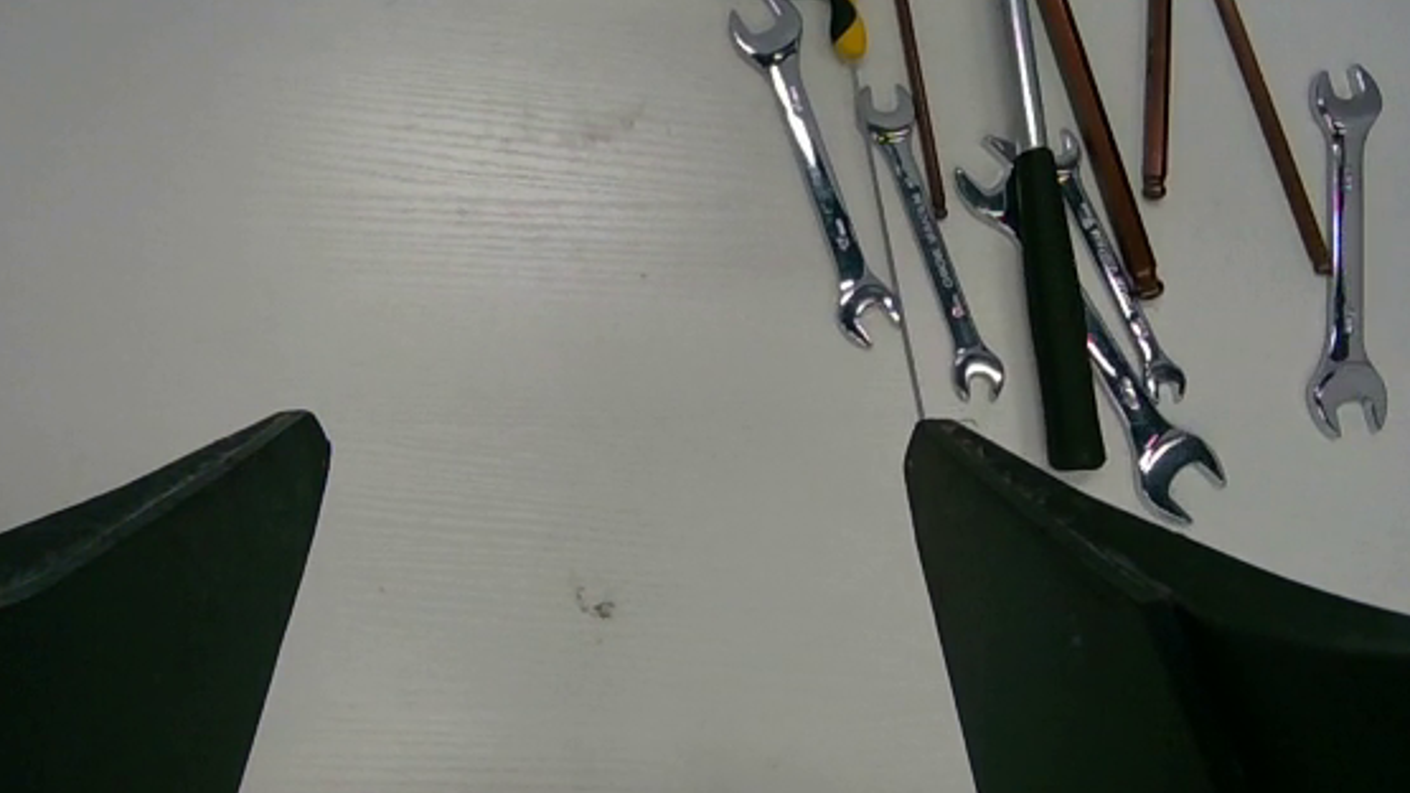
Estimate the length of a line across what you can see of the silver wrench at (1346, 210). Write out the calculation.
Actual size ≈ 12.9 cm
Opposite edges: (1346, 97), (1346, 402)
Size in pixels = 402 − 97 = 305 px
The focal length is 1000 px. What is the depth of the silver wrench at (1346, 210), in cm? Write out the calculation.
Distance from the camera = focal length × actual size ÷ size in pixels = 1000 × 12.9 ÷ 305 = 42.3 cm
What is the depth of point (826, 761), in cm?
37.6
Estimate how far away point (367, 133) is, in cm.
39.6
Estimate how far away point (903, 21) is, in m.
0.41
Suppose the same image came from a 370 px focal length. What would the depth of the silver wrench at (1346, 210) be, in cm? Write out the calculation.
Distance from the camera = focal length × actual size ÷ size in pixels = 370 × 12.9 ÷ 305 = 15.6 cm
